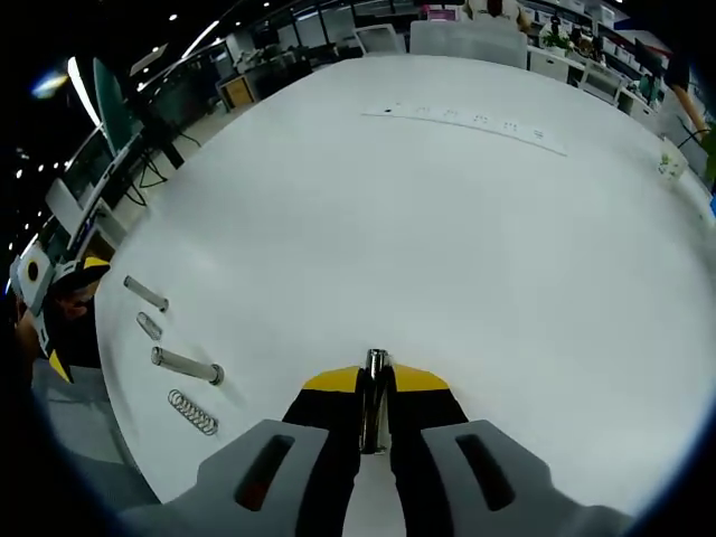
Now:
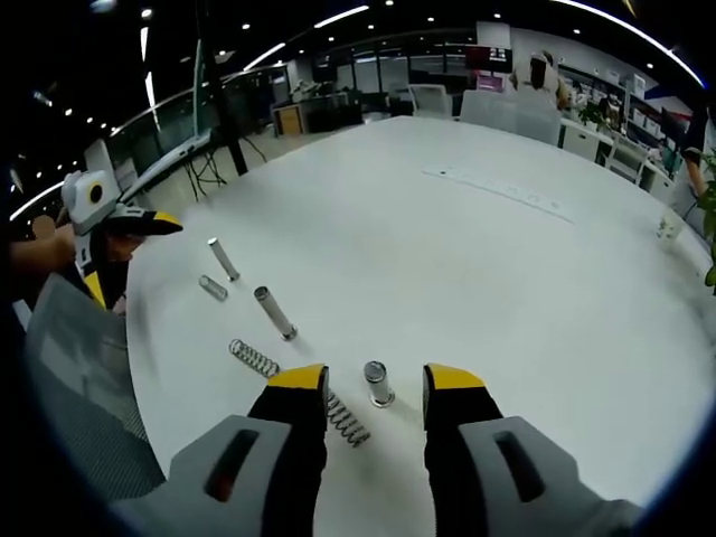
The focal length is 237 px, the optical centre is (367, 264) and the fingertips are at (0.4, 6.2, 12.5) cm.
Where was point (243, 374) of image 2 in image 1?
[188, 428]
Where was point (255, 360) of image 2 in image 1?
[193, 413]
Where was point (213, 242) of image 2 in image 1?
[124, 280]
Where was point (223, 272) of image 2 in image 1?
[151, 305]
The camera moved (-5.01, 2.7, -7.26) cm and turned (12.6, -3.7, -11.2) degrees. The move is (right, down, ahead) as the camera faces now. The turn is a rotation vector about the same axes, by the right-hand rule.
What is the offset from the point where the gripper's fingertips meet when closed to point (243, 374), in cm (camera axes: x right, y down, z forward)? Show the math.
Match in image 1: (188, 428)
Lens distortion: too large to triangulate
Depth: about 16.6 cm
Right of the camera: about -10.6 cm
Down from the camera: about 9.4 cm
Offset = (right, down, depth) - fingertips = (-10.6, 9.4, 16.6) - (0.4, 6.2, 12.5) = (-11.0, 3.2, 4.1) cm
Would the fingertips close on that exact spot? no
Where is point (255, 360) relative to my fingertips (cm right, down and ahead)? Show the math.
Match in image 1: (193, 413)
Lens distortion: too large to triangulate
Depth: about 17.1 cm
Right of the camera: about -9.4 cm
Down from the camera: about 8.1 cm
Offset = (right, down, depth) - fingertips = (-9.4, 8.1, 17.1) - (0.4, 6.2, 12.5) = (-9.8, 1.9, 4.6) cm
Would the fingertips close on that exact spot? no
